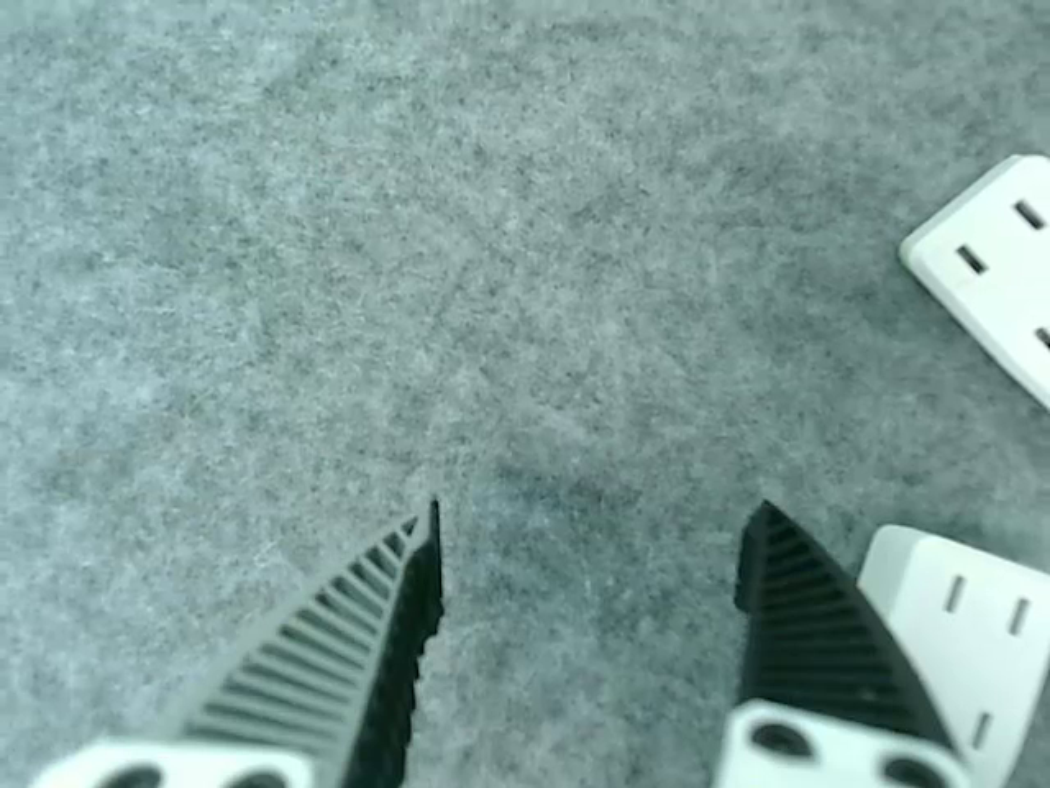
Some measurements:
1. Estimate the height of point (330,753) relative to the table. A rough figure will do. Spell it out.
seventy-eight millimetres
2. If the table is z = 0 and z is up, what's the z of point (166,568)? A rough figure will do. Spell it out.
zero millimetres
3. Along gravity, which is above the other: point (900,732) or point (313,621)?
point (900,732)
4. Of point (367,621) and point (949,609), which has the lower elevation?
point (949,609)
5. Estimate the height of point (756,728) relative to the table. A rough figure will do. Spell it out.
eighty-one millimetres
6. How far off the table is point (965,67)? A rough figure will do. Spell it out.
zero millimetres
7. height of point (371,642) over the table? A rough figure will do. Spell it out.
sixty-two millimetres
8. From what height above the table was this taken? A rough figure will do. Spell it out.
one hundred fifty-seven millimetres
